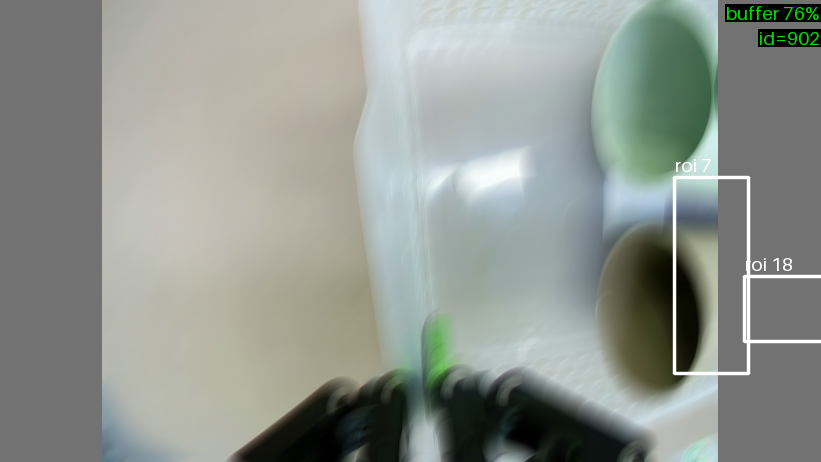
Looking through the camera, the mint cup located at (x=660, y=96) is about 14.8 centimeters away.
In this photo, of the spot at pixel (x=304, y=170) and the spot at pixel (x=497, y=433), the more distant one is the spot at pixel (x=304, y=170).
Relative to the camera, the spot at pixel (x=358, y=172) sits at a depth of 20.3 centimeters.
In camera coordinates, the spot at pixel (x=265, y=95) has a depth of 19.6 centimeters.
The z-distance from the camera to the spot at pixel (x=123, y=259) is 24.7 centimeters.
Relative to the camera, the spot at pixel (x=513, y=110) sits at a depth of 18.3 centimeters.
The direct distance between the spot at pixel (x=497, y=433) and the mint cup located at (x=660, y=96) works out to 18.8 centimeters.
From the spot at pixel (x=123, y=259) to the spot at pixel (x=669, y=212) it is 44.7 centimeters.
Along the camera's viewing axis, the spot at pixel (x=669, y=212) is 18.7 centimeters out.
